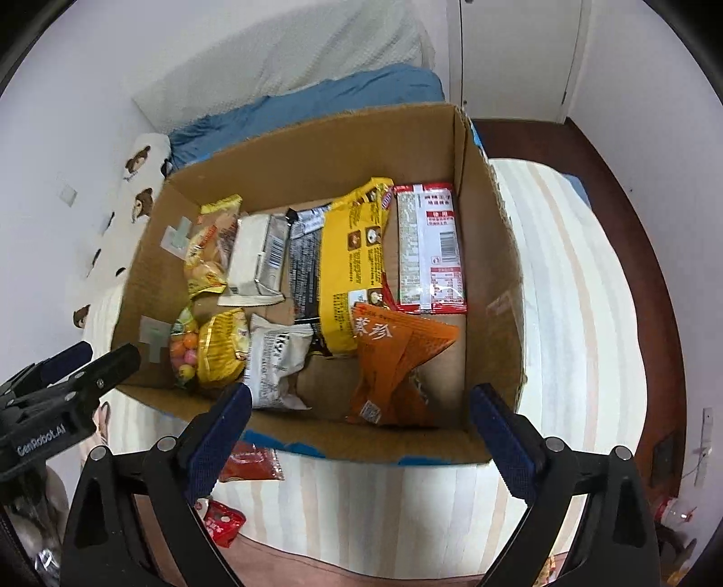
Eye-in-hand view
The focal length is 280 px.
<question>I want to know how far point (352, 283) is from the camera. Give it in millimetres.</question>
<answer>199 mm</answer>
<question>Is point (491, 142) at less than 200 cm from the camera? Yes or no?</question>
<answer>yes</answer>
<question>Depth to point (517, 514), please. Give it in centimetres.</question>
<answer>15.8 cm</answer>
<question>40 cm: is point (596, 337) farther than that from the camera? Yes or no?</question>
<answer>no</answer>
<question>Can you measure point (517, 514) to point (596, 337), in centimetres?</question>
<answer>17.2 cm</answer>
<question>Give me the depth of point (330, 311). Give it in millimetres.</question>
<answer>205 mm</answer>
